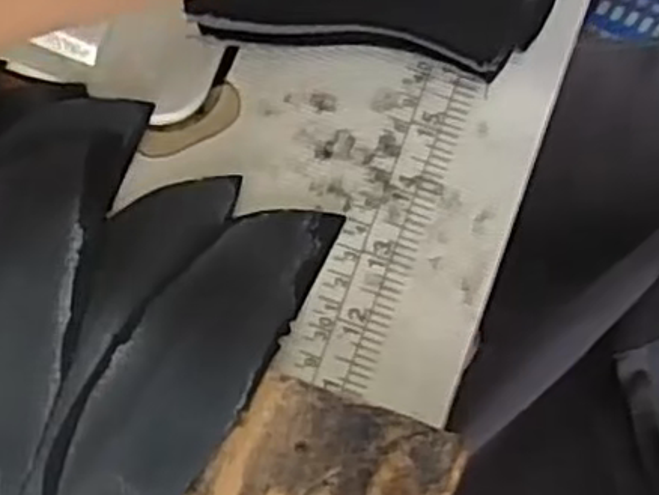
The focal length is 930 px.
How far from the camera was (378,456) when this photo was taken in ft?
1.00

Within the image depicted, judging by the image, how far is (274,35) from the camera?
32.7cm

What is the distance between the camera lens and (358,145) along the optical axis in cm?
33.5

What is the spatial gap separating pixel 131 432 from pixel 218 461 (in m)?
0.03

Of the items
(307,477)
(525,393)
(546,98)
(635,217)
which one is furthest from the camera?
(635,217)

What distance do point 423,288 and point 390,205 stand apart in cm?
3.2

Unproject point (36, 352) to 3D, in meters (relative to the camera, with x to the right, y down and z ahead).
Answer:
(-0.097, 0.035, 0.306)

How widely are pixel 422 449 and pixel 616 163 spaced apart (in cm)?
27.8

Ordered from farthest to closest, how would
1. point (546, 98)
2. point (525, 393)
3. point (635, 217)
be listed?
point (635, 217), point (525, 393), point (546, 98)

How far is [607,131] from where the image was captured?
53.2 cm

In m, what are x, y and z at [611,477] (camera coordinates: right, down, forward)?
(0.142, 0.116, 0.462)

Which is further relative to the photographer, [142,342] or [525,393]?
[525,393]

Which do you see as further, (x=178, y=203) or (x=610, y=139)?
(x=610, y=139)

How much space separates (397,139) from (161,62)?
88mm

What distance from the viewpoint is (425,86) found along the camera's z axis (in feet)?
1.12

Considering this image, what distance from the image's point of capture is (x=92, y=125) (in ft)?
1.08

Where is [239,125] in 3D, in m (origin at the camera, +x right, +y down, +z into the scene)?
(-0.032, -0.043, 0.337)

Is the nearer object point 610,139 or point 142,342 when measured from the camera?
point 142,342

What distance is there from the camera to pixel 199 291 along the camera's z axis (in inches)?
12.53

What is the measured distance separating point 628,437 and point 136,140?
290 mm

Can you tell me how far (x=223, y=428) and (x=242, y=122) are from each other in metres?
0.11

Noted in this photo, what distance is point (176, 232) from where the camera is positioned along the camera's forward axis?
0.33m

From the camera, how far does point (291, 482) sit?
11.85 inches
